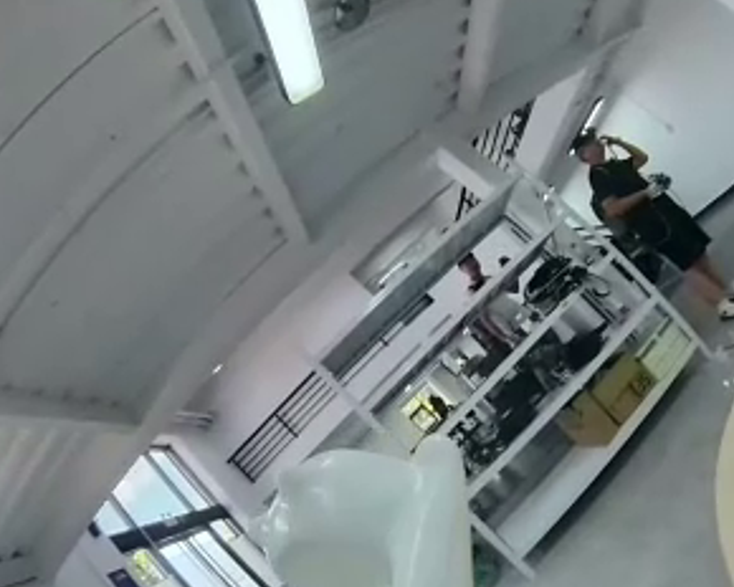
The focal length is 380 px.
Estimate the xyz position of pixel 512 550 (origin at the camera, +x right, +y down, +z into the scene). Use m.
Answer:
(0.801, 1.392, 1.701)

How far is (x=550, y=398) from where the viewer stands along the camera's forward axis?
2.129 metres

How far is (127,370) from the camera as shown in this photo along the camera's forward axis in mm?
2493

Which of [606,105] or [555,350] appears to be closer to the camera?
[555,350]

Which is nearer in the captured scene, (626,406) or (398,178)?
(626,406)

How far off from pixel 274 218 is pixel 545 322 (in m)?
1.929

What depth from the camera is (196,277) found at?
8.394 ft

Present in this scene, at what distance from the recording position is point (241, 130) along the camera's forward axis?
1.875 m

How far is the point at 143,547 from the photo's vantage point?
391.4 centimetres

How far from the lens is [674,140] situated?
4037 mm

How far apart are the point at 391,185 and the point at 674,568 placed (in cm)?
303.1

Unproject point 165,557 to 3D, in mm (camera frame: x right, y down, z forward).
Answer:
(-2823, 3241, 4058)

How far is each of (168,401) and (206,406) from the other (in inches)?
161.58

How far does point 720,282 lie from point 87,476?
16.488 ft

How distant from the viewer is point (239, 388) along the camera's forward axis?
21.355 feet

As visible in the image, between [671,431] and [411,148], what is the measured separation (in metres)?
2.812

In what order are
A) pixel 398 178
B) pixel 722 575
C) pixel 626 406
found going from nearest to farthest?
pixel 722 575
pixel 626 406
pixel 398 178

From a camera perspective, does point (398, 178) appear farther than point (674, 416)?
Yes

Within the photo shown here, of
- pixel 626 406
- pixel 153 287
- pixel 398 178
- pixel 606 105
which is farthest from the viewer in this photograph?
pixel 606 105

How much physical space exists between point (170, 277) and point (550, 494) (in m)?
2.719

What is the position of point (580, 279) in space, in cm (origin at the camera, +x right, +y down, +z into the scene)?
(128.5, -14.2, 219.5)

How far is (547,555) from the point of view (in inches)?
65.44

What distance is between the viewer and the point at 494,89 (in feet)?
11.237
